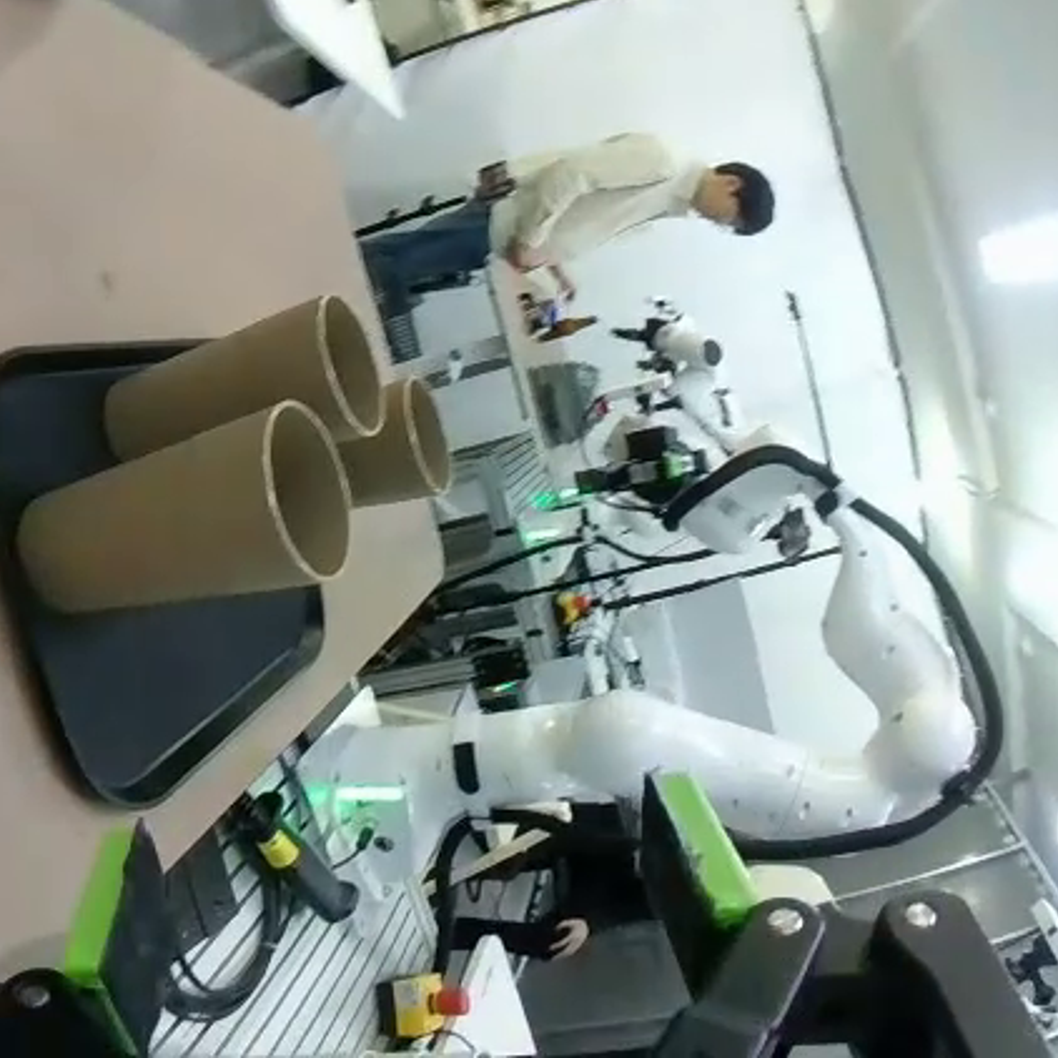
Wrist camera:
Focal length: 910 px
Sanity check: how long is the tan cup at (239, 507) really in millimetres? Digits only.
Answer: 167
I'm curious how wide the tan cup at (239, 507) is. I need it in millimetres. Digits only.
Answer: 70
What's the camera's distance to the tan cup at (239, 507) in millimetres? Digits only.
Answer: 377
please estimate depth for the tray at (144, 688)
I need it in millimetres. Digits only.
Answer: 522
